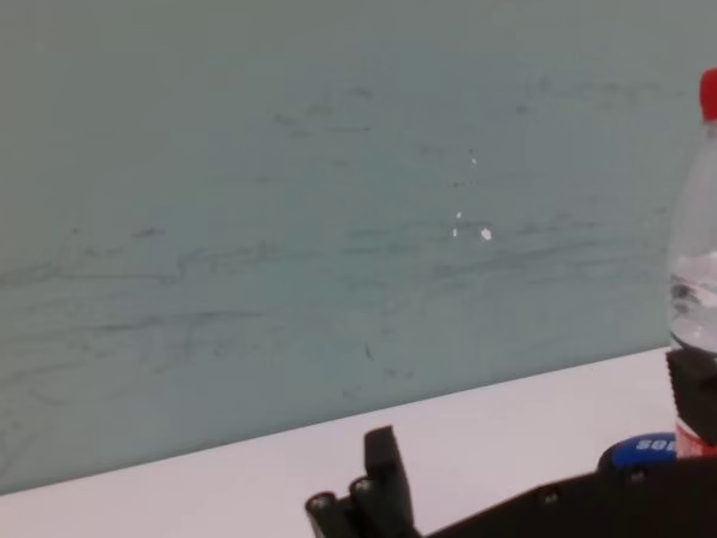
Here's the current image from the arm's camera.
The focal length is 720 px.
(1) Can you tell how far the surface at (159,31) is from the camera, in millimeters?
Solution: ~472 millimeters
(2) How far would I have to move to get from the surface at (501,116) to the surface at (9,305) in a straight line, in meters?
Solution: ~0.369 meters
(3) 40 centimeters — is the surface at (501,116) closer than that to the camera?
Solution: no
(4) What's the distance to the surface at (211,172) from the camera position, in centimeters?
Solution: ~49.7 centimeters
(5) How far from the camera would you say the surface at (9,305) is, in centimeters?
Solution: ~47.8 centimeters
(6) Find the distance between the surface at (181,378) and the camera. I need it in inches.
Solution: ~20.4 inches
